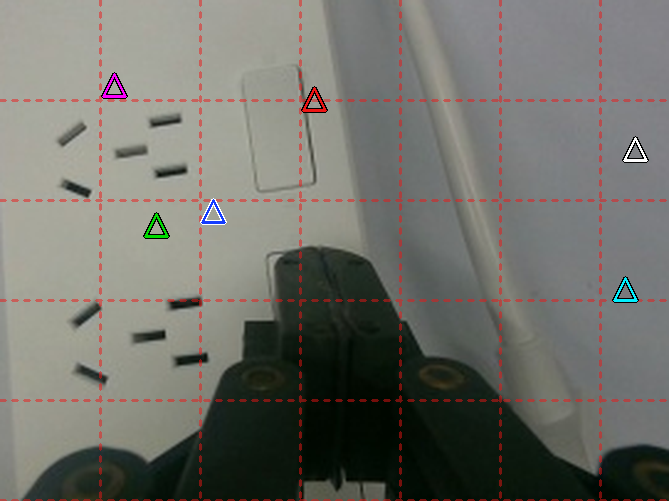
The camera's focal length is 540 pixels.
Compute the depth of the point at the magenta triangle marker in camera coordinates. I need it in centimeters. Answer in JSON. {"estimate_cm": 13}
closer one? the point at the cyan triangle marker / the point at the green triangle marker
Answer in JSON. {"estimate": "point at the green triangle marker"}
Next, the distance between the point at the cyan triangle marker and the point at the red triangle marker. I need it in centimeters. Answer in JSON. {"estimate_cm": 9}
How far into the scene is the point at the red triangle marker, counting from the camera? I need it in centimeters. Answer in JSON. {"estimate_cm": 13}
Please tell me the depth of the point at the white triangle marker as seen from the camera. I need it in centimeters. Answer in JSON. {"estimate_cm": 15}
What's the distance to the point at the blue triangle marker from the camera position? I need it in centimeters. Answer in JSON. {"estimate_cm": 12}
